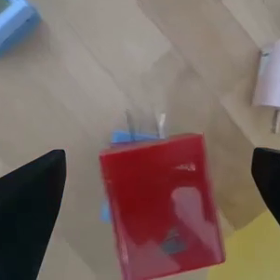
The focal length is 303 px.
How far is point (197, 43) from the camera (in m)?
0.211
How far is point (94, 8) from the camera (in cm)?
20.8
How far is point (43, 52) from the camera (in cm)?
20.5
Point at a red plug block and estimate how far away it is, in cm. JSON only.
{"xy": [163, 201], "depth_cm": 12.6}
